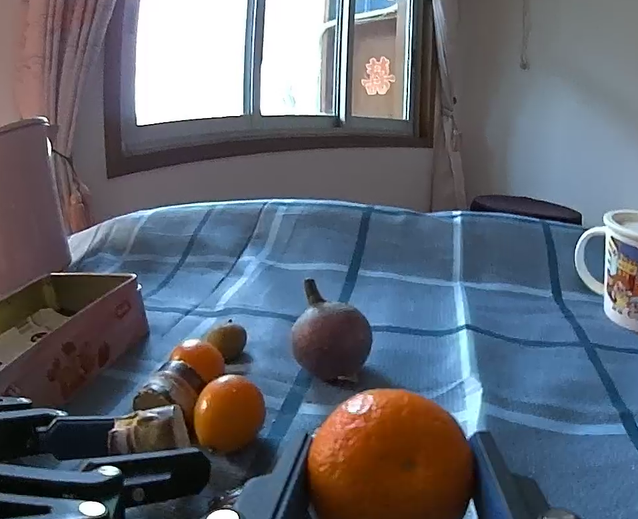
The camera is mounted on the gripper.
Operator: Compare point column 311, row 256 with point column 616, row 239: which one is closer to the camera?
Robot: Point column 616, row 239.
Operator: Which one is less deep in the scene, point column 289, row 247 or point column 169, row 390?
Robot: Point column 169, row 390.
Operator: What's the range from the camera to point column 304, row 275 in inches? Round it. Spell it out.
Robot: Sixteen inches.
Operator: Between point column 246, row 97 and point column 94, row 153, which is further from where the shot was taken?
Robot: Point column 246, row 97.
